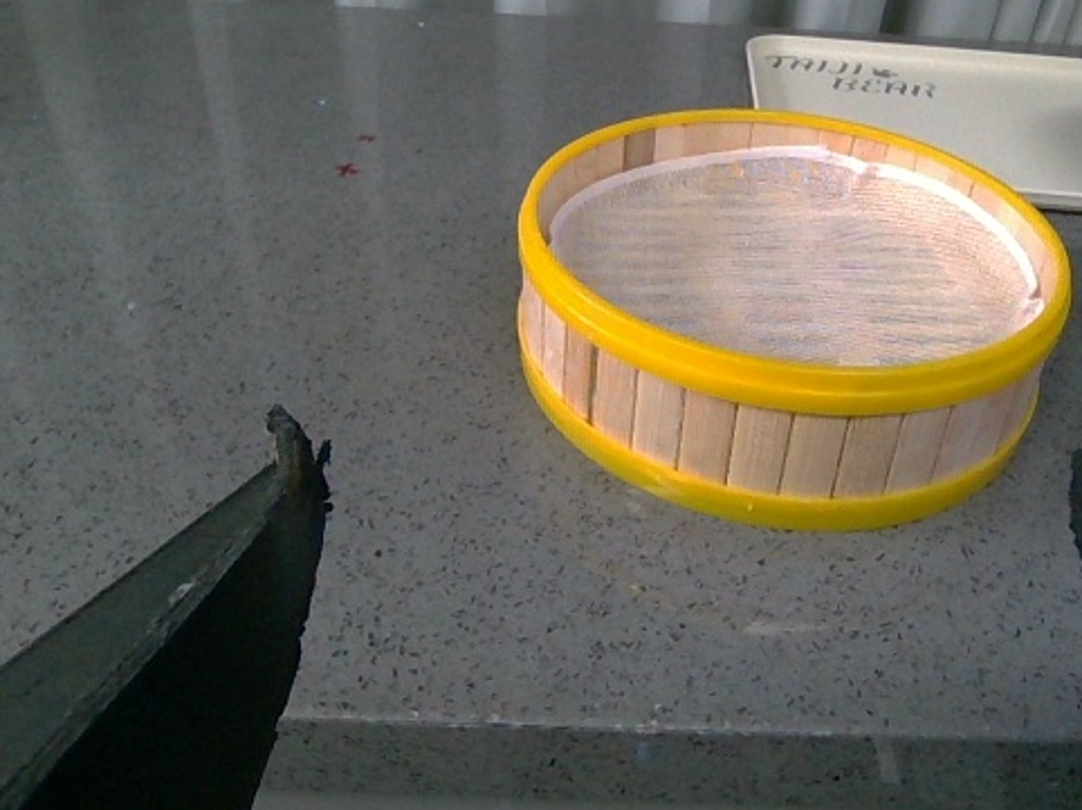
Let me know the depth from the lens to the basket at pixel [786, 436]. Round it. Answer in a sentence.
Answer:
The basket at pixel [786, 436] lies at roughly 28 cm from the camera.
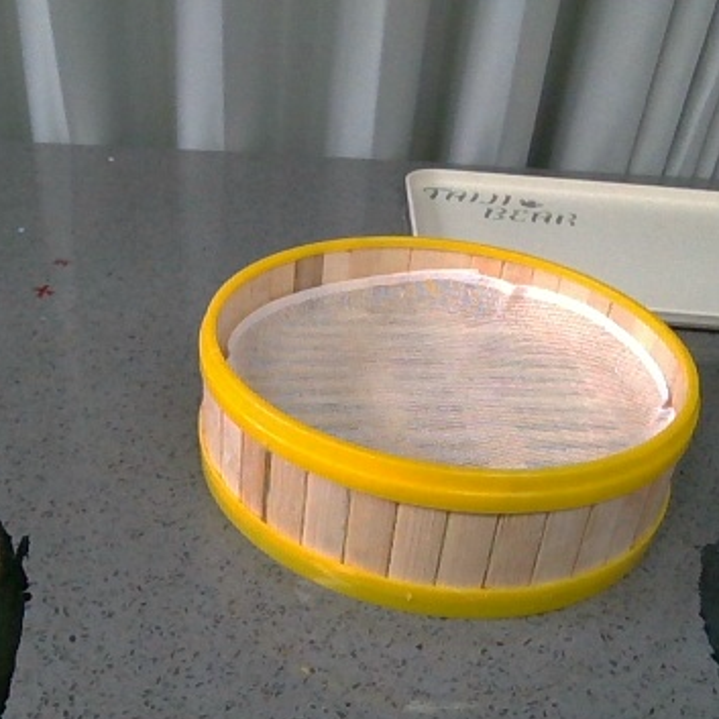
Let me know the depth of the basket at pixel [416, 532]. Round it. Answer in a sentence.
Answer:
The basket at pixel [416, 532] lies at roughly 29 cm from the camera.
